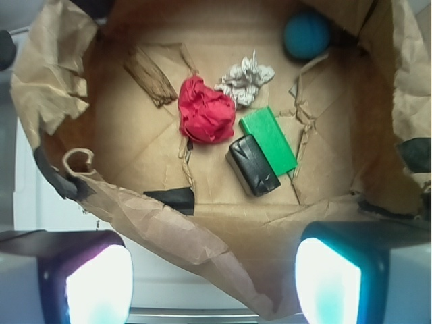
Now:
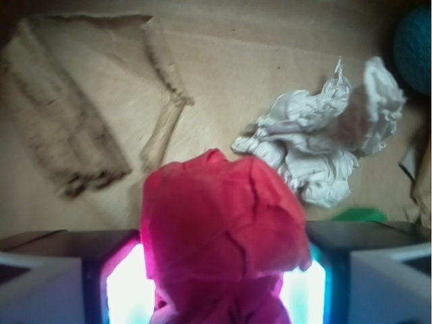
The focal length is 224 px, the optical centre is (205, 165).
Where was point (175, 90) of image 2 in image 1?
[191, 67]
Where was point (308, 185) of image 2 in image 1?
[238, 97]
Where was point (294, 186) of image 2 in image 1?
[233, 98]
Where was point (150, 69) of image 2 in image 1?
[182, 61]
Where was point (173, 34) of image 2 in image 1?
[190, 45]
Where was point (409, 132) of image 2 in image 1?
[295, 77]
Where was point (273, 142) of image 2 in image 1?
[227, 84]
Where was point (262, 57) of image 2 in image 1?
[225, 51]
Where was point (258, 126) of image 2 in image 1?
[222, 79]
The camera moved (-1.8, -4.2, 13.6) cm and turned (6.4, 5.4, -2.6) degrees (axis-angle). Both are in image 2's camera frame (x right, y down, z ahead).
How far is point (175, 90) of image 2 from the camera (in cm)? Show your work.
Same point in image 1: (191, 67)
Lens distortion: small
Corrected for the turn = (191, 67) rotated by (-6.4, -5.4, 2.6) degrees = (174, 94)
Shift in y = 94 - 90 = 4 px, too small to triangulate
Estimated depth ≈ 7.4 cm
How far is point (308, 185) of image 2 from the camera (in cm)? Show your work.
Same point in image 1: (238, 97)
Lens distortion: small
Corrected for the turn = (238, 97) rotated by (-6.4, -5.4, 2.6) degrees = (218, 125)
Shift in x = 218 - 308 = -90 px
Pixels from centre = 218 - 205 = 13 px
Depth = (focal length * move right - pixels from centre * move ahead) / shift = (224 * (-1.8) - 13 * 13.6) / (-90) = (-403.2 - 176.8) / (-90) = -580 / (-90) = 6.4 cm
